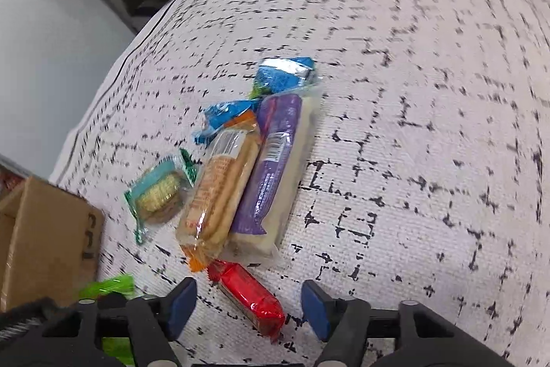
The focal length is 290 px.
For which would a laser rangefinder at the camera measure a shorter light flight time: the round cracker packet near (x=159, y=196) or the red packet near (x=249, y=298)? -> the red packet
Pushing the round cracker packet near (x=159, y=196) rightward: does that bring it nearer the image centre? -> yes
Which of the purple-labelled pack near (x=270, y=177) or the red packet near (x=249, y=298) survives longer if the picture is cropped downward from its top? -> the red packet
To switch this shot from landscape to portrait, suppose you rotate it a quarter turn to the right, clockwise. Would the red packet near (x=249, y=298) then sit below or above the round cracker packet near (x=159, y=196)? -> below
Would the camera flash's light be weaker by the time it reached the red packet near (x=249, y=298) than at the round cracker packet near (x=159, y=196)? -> no
